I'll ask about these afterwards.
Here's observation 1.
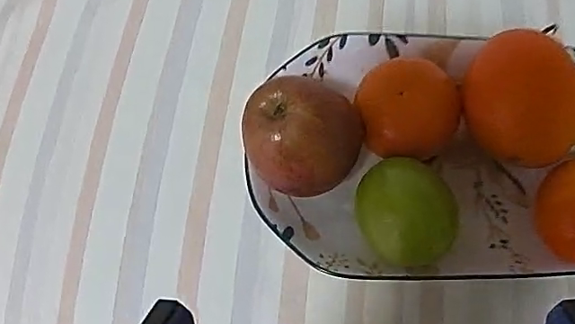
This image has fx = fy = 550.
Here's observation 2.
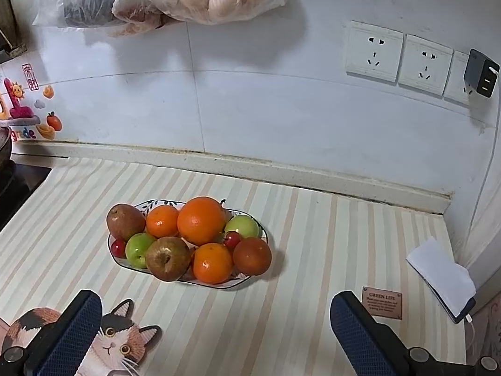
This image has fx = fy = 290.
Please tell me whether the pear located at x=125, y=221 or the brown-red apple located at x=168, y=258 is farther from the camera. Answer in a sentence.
Ranking the pear located at x=125, y=221 and the brown-red apple located at x=168, y=258 by depth, the farther comes out as the pear.

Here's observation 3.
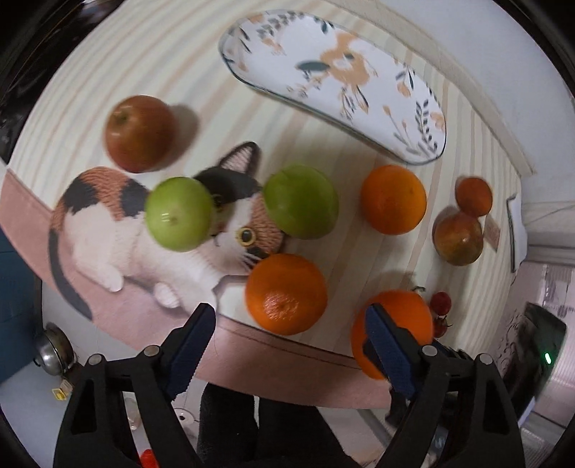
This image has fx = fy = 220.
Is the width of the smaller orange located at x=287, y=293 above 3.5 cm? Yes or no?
yes

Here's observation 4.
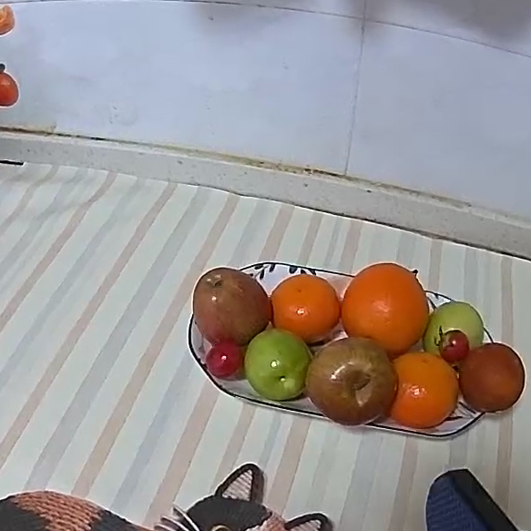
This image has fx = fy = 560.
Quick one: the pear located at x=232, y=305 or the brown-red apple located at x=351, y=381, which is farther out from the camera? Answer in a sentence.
Checking the brown-red apple located at x=351, y=381 against the pear located at x=232, y=305, the farther from the camera turns out to be the pear.

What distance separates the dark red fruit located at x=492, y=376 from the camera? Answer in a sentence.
From the viewpoint of this photo, the dark red fruit located at x=492, y=376 is 38.4 cm away.

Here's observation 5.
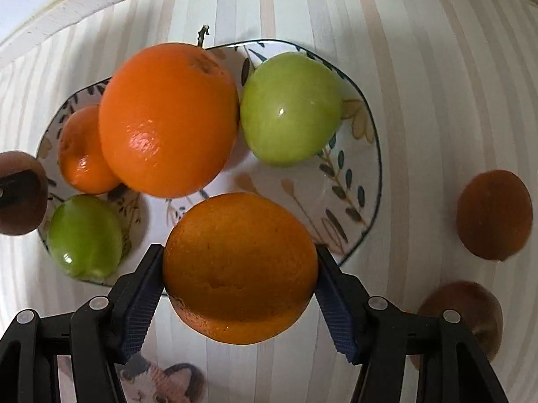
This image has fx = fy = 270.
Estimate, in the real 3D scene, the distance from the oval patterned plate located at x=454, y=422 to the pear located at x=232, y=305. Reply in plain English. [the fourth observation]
Straight-line distance, the oval patterned plate located at x=454, y=422 to the pear located at x=232, y=305: 20.5 cm.

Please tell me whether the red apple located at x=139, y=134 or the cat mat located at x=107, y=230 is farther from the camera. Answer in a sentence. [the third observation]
Comparing the cat mat located at x=107, y=230 and the red apple located at x=139, y=134, the more distant object is the cat mat.

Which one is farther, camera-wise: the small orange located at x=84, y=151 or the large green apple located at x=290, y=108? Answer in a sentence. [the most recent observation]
Between the small orange located at x=84, y=151 and the large green apple located at x=290, y=108, the more distant from the lens is the small orange.

